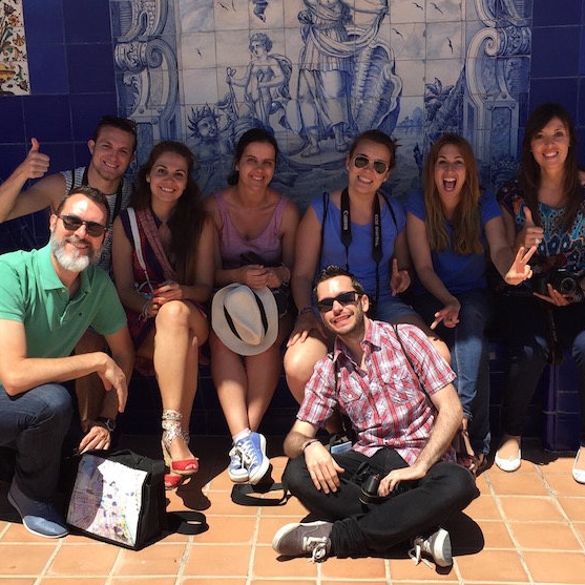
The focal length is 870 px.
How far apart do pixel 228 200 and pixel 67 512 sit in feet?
5.81

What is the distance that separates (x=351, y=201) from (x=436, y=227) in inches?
17.6

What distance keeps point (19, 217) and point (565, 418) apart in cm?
314

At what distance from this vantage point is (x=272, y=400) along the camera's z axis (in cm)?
457

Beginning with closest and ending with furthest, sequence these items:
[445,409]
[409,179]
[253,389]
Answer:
[445,409], [253,389], [409,179]

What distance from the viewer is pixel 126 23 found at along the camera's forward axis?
4901mm

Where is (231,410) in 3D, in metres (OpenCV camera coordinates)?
(-0.28, 0.55, 4.06)

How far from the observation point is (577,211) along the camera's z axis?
4.33m

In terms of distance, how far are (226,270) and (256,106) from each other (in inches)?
44.8

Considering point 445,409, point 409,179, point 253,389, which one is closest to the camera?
point 445,409

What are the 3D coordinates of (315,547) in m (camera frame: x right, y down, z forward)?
(0.09, 0.98, 3.35)

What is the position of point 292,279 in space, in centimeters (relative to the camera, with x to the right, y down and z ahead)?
(0, -6, 438)

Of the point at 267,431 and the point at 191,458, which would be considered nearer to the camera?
the point at 191,458

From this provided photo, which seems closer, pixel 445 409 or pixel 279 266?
pixel 445 409

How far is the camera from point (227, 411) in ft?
13.4

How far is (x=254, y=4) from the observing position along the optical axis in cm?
487

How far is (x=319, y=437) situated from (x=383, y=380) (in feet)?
3.64

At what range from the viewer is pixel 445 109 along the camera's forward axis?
4.91m

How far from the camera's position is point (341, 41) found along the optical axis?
16.0 ft

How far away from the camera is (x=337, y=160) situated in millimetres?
4998

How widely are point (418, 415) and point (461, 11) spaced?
2451 mm

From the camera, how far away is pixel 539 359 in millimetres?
4137

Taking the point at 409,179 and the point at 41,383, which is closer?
the point at 41,383
